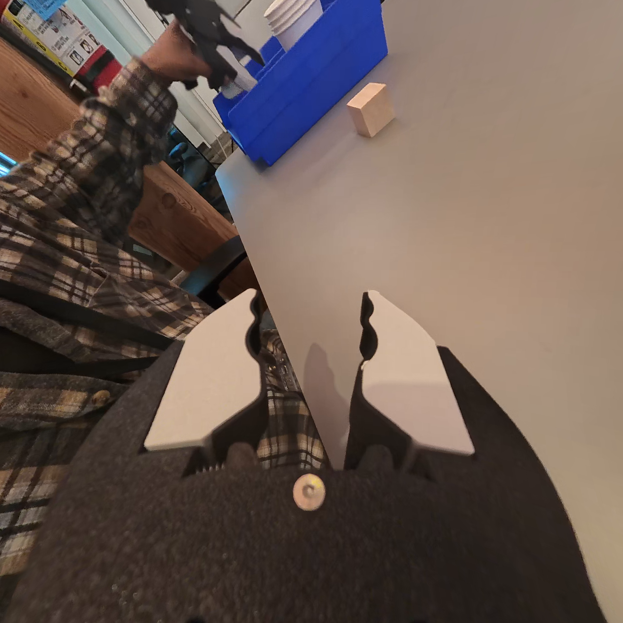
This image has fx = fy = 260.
<question>Kindly provide the distance between the surface at (34, 195) and the surface at (131, 421). Round it.</question>
<answer>17 inches</answer>
<question>How much distance separates the camera from the surface at (195, 177)? Round it.</question>
<answer>82 inches</answer>
<question>the camera and the surface at (379, 54) less than 41 inches apart?</question>
<answer>Yes</answer>
<question>How far does the surface at (195, 177) sit from the surface at (607, 127)? Round it.</question>
<answer>95 inches</answer>
